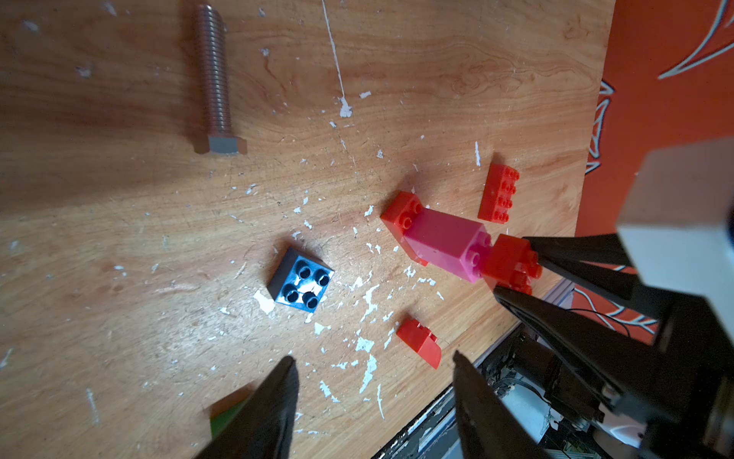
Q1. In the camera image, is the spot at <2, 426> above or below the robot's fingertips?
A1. The spot at <2, 426> appears below the robot's fingertips in the camera image.

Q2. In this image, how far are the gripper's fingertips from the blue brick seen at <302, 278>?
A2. Looks like 0.087 metres.

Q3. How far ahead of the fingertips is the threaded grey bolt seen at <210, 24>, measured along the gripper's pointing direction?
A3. Close to 0.088 metres.

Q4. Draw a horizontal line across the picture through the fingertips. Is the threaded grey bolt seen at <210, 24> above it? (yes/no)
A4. Yes.

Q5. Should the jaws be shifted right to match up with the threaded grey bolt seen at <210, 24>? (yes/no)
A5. no

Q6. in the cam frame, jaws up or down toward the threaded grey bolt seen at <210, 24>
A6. Up, toward the threaded grey bolt seen at <210, 24>.

